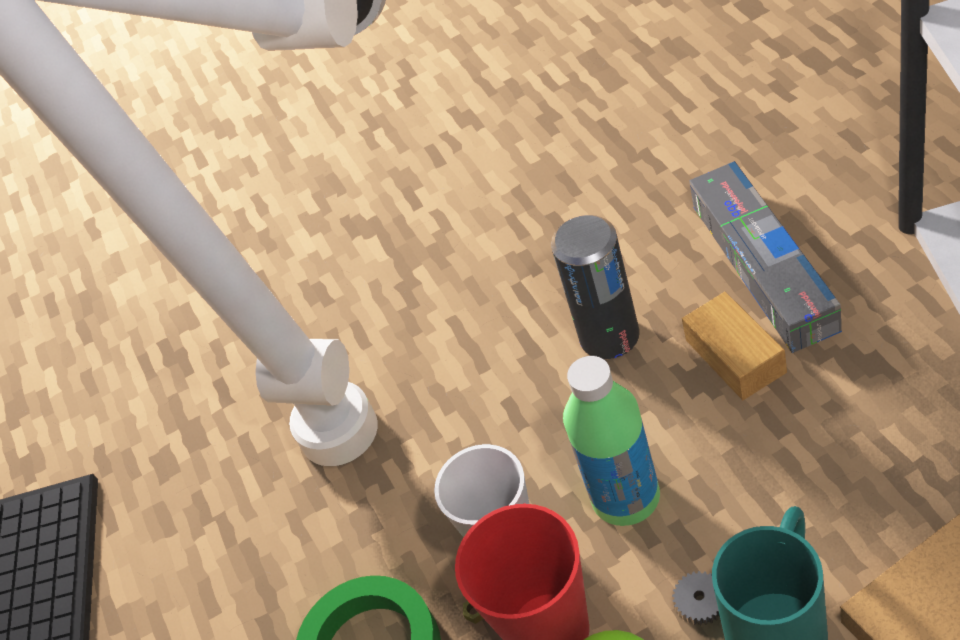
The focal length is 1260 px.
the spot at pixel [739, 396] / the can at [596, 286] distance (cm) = 15
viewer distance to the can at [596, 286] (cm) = 101
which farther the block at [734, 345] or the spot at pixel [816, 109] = spot at pixel [816, 109]
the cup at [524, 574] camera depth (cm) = 94
